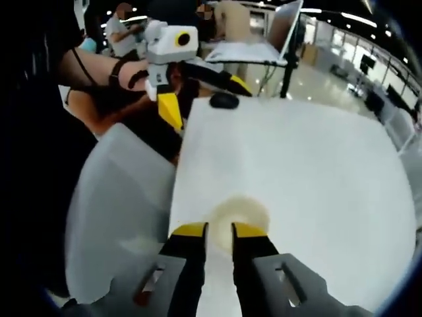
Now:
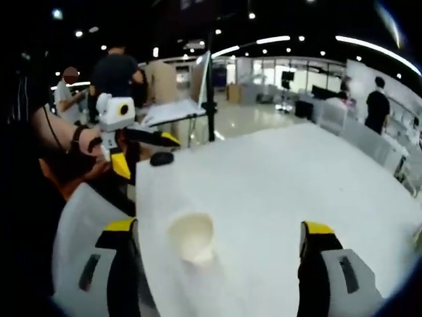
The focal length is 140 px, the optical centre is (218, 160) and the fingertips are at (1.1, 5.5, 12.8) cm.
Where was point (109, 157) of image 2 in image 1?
[155, 96]
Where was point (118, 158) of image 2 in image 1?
[167, 99]
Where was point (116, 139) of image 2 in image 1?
[168, 74]
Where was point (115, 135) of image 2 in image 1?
[167, 69]
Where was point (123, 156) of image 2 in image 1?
[175, 97]
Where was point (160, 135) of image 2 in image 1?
[229, 78]
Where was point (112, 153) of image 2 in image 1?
[159, 92]
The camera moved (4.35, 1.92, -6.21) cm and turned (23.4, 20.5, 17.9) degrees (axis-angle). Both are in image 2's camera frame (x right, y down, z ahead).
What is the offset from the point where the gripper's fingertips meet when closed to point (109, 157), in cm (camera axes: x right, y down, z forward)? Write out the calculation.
In image 1: (155, 96)
Lens distortion: too large to triangulate
Depth ≈ 20.2 cm
Right of the camera ≈ -20.2 cm
Down from the camera ≈ -0.6 cm
Offset = (right, down, depth) − fingertips = (-20.2, -0.6, 20.2) − (1.1, 5.5, 12.8) = (-21.3, -6.1, 7.4) cm
Between the fingers? no
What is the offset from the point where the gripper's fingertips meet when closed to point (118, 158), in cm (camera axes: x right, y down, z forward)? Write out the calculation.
In image 1: (167, 99)
Lens distortion: too large to triangulate
Depth ≈ 20.2 cm
Right of the camera ≈ -17.7 cm
Down from the camera ≈ -0.5 cm
Offset = (right, down, depth) − fingertips = (-17.7, -0.5, 20.2) − (1.1, 5.5, 12.8) = (-18.8, -6.0, 7.4) cm
Between the fingers? no
